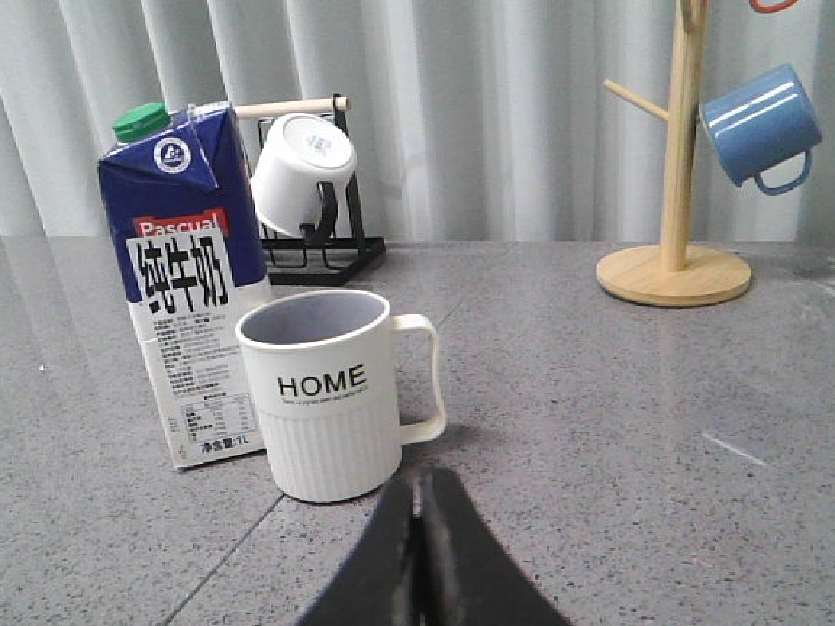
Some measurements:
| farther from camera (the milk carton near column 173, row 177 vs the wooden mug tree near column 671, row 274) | wooden mug tree |
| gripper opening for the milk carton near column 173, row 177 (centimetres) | 7.6 |
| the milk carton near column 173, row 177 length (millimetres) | 208 |
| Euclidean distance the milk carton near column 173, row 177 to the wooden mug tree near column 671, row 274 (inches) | 17.0 |
